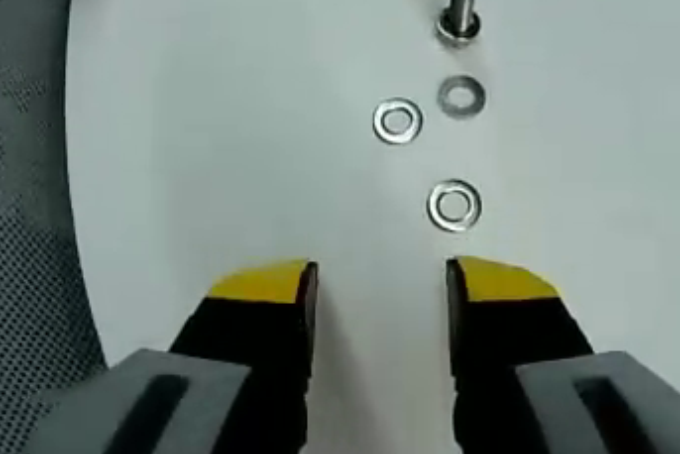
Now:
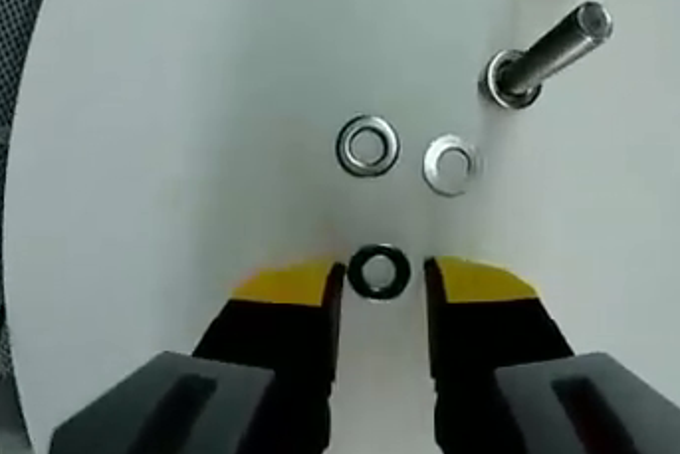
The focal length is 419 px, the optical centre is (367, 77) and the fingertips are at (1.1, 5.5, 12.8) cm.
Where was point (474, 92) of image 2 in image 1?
[437, 48]
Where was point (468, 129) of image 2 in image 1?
[452, 71]
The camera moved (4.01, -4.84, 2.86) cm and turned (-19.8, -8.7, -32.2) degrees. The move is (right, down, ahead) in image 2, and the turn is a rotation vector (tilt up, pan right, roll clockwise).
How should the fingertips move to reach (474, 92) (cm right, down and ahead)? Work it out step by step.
Same point in image 1: (437, 48)
Lens distortion: small
With the camera's turn undone = (437, 48) rotated by (19.8, 8.7, 32.2) degrees = (557, -36)
Parallax in y = -36 - 92 = -128 px
Pixels from centre = -36 - 77 = -113 px
Depth = (focal length × move down - pixels from centre × move ahead) / parallax = (419 × (-4.84) - (-113) × 2.86) / (-128) = (-2027.96 - (-323.18)) / (-128) = -1704.78 / (-128) = 13.3 cm
Right of the camera = (x - centre x) × depth / focal length = (474 - 367) × 13.3 / 419 = 3.4 cm
Down from the camera = (y - centre y) × depth / focal length = (92 - 77) × 13.3 / 419 = 0.5 cm
Offset = (right, down, depth) - fingertips = (3.4, 0.5, 13.3) - (1.1, 5.5, 12.8) = (2.3, -5.0, 0.5) cm
Between the fingers? no
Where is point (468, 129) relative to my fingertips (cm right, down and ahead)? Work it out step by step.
Same point in image 1: (452, 71)
Lens distortion: small
With the camera's turn undone = (452, 71) rotated by (19.8, 8.7, 32.2) degrees = (555, -5)
Parallax in y = -5 - 129 = -134 px
Pixels from centre = -5 - 77 = -82 px
Depth = (focal length × move down - pixels from centre × move ahead) / parallax = (419 × (-4.84) - (-82) × 2.86) / (-134) = (-2027.96 - (-234.52)) / (-134) = -1793.44 / (-134) = 13.4 cm
Right of the camera = (x - centre x) × depth / focal length = (468 - 367) × 13.4 / 419 = 3.2 cm
Down from the camera = (y - centre y) × depth / focal length = (129 - 77) × 13.4 / 419 = 1.7 cm
Offset = (right, down, depth) - fingertips = (3.2, 1.7, 13.4) - (1.1, 5.5, 12.8) = (2.1, -3.8, 0.6) cm
Between the fingers? no
